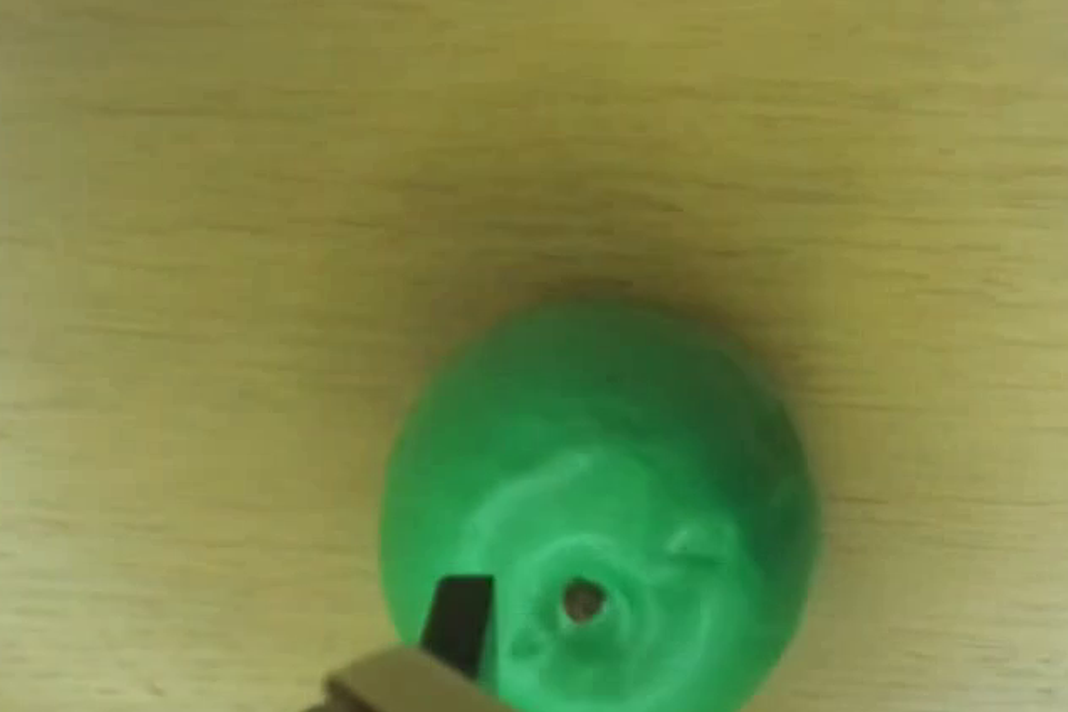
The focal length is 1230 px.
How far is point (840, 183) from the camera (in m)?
0.23
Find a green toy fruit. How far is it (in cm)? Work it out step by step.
Location: (596, 479)
Edges: (418, 404), (793, 631)
Size in pixels = √((793 − 418)² + (631 − 404)²) = 438 px
True size ≈ 7.1 cm
Depth = focal length × true size / size in pixels = 1230 × 7.1 / 438 = 19.9 cm
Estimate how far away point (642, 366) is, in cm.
19.4
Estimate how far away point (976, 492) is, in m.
0.25
